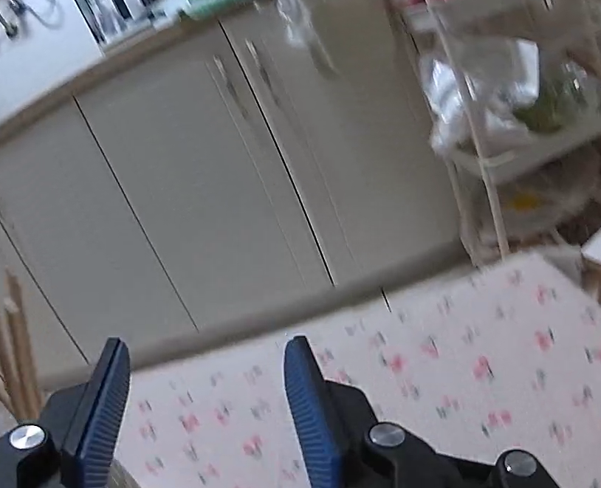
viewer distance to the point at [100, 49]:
53.4 inches
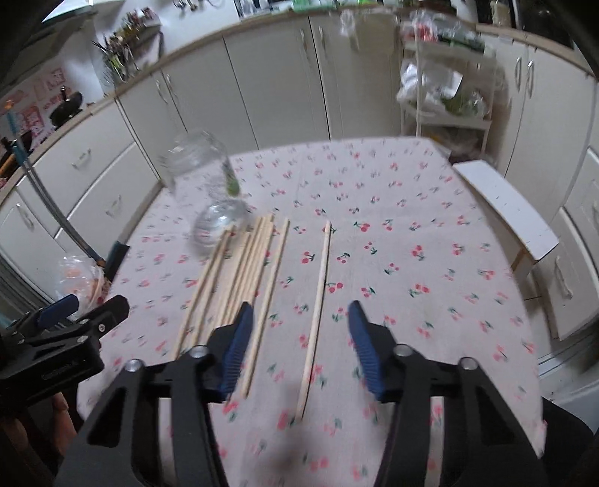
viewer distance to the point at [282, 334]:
7.4 inches
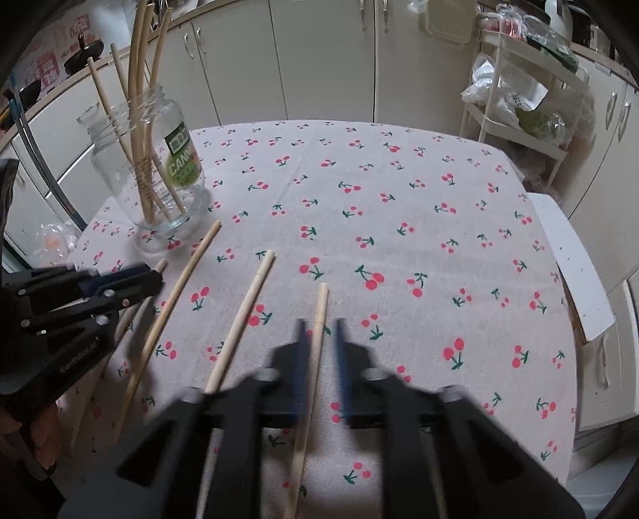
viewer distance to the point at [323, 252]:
6.3 inches
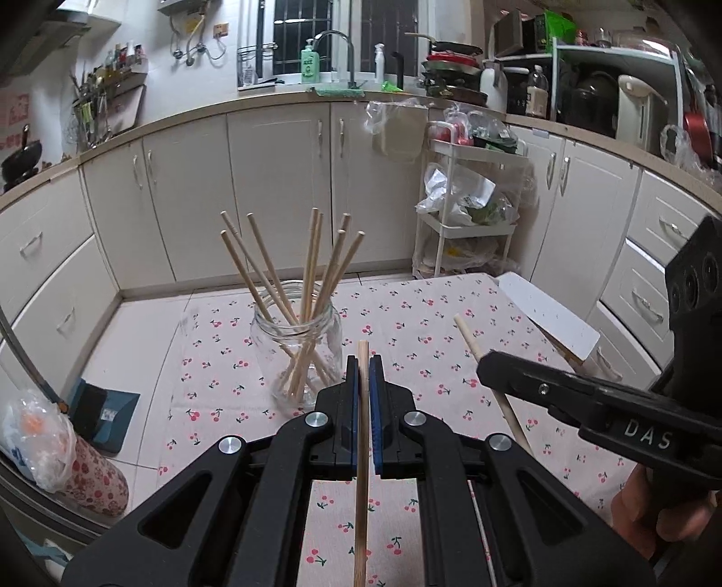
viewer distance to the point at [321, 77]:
46.9 inches
